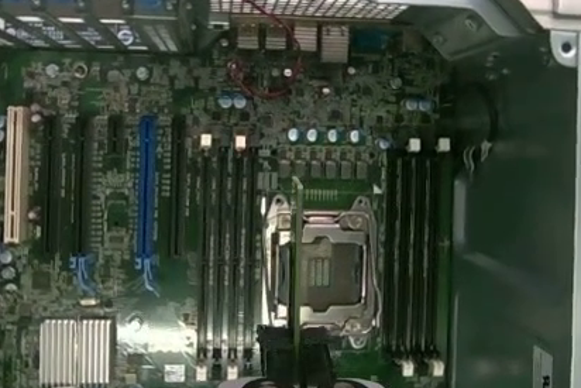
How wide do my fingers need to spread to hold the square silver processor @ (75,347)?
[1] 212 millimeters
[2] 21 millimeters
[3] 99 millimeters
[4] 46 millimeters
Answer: 4
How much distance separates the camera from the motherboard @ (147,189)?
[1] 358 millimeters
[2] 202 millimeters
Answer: 1
